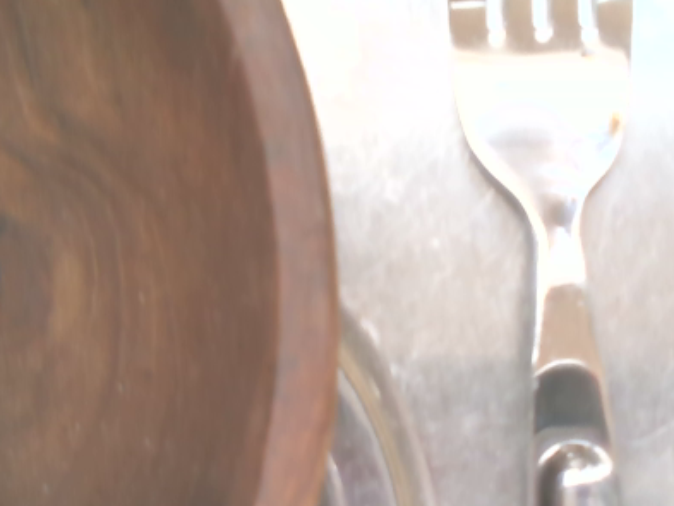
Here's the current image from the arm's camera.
Depth reading at the point at x=421, y=43? Close to 5.6 inches.
Find the distance between the point at x=33, y=457 and the point at x=614, y=354. I'd say 3.0 inches.
Distance of the point at x=475, y=309 from the lens? Estimated at 5.5 inches.
The point at x=575, y=0 is how far from the camera? 5.5 inches or so.
Please tell me the depth of the point at x=637, y=42 as seen from the camera. Its depth is about 5.5 inches.
Would you say the point at x=614, y=354 lies more than 4 inches from where the camera is? (Y/N) Y
